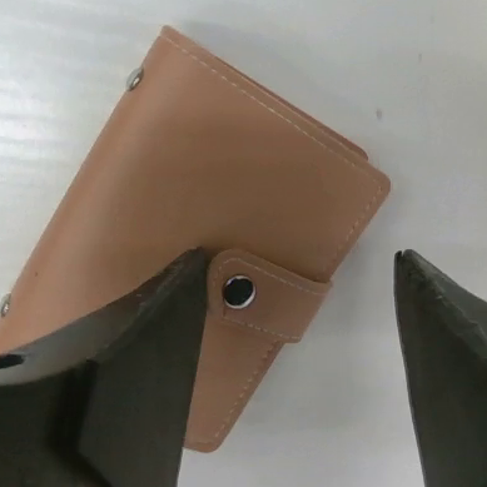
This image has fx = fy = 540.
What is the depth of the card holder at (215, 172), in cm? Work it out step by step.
True size: about 7.6 cm
Opposite edges: (70, 186), (306, 328)
Size in pixels = sqrt((306 - 70)^2 + (328 - 186)^2) = 275 px
Distance = focal length * true size / size in pixels = 540 * 7.6 / 275 = 14.9 cm
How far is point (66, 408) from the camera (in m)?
0.061
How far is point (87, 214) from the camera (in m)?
0.141
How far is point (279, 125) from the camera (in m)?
0.140
